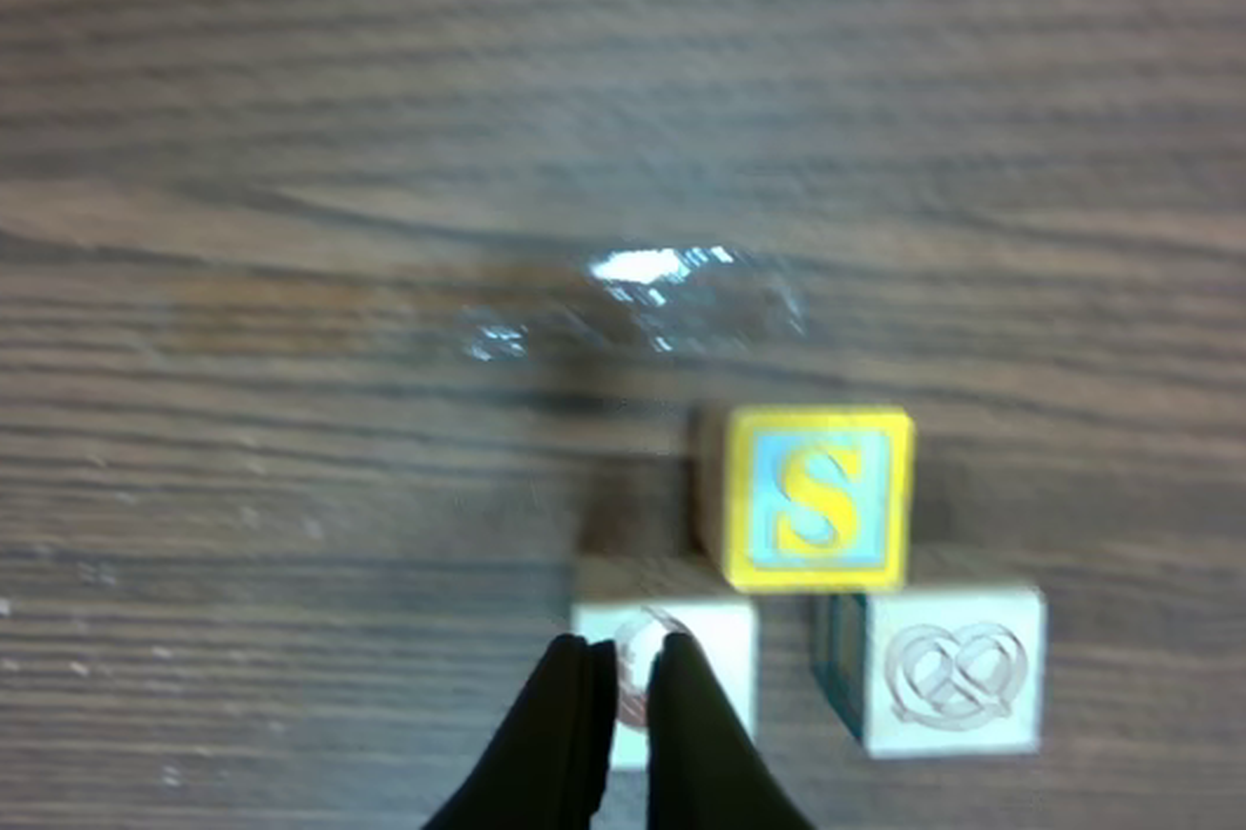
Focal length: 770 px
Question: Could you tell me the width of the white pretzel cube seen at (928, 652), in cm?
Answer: approx. 4.0 cm

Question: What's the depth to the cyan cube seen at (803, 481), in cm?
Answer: approx. 12.5 cm

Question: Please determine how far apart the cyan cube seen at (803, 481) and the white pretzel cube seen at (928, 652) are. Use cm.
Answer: approx. 3.7 cm

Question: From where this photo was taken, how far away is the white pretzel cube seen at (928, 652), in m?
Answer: approx. 0.129 m

